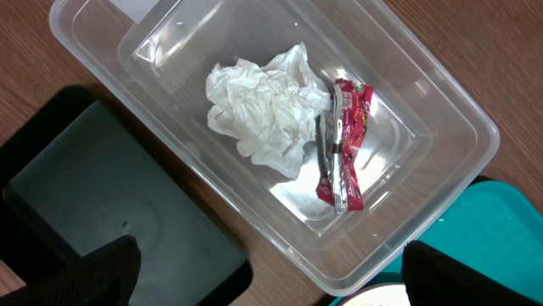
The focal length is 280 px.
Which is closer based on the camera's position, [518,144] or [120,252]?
[120,252]

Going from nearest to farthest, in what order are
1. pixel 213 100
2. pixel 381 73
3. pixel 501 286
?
1. pixel 501 286
2. pixel 213 100
3. pixel 381 73

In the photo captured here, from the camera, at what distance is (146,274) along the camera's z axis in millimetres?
322

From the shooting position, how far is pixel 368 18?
221 mm

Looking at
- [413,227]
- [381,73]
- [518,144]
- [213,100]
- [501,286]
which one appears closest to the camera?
[501,286]

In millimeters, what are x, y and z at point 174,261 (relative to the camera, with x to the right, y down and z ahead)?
(-116, 126, 321)

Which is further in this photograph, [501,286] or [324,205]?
[324,205]

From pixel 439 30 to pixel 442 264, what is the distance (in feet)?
1.046

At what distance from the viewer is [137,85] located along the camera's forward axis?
0.964ft

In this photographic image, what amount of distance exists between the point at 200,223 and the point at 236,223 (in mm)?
41

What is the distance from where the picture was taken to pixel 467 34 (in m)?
0.307

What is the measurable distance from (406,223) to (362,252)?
0.110m

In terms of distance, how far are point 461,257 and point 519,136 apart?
0.517 ft

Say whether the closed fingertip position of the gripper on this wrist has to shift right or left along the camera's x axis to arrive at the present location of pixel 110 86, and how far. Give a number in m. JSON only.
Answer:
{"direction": "left", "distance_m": 0.121}

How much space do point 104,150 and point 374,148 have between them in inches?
11.99

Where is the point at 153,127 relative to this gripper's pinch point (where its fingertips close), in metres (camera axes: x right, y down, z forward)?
(-0.090, -0.054, 0.114)

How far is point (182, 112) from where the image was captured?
1.000 feet

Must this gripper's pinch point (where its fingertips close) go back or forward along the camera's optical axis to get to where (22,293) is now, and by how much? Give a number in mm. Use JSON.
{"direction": "back", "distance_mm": 38}

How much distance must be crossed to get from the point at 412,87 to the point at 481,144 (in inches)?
3.22

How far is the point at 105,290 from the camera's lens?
0.077 meters

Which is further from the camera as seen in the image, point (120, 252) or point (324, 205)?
point (324, 205)

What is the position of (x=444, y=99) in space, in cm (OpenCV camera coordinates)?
(14.0, -4.5, 22.3)

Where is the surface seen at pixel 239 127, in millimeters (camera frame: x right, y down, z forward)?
(-32, -25, 266)

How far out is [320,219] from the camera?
32.0 centimetres

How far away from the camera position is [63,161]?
308 mm

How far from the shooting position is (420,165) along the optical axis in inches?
12.45

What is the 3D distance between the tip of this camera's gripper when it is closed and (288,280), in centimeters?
26.0
